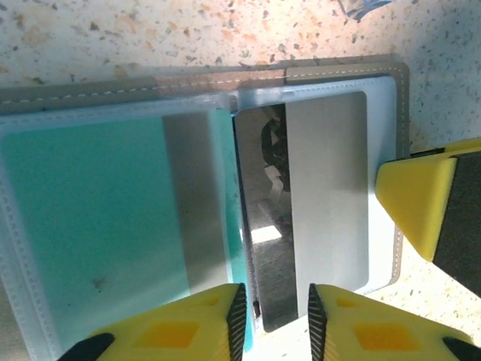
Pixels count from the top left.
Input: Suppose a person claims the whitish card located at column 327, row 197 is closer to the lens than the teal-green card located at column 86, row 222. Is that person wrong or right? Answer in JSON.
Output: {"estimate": "wrong"}
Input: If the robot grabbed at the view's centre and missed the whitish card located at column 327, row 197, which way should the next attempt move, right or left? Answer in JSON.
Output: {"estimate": "right"}
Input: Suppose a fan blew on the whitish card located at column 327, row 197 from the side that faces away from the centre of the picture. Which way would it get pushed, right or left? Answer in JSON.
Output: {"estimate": "left"}
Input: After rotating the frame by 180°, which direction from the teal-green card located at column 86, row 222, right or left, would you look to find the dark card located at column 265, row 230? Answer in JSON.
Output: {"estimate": "left"}
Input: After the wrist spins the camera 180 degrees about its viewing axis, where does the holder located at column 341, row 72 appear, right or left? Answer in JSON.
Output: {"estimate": "left"}
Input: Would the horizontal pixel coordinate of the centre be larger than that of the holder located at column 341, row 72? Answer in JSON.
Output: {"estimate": "no"}
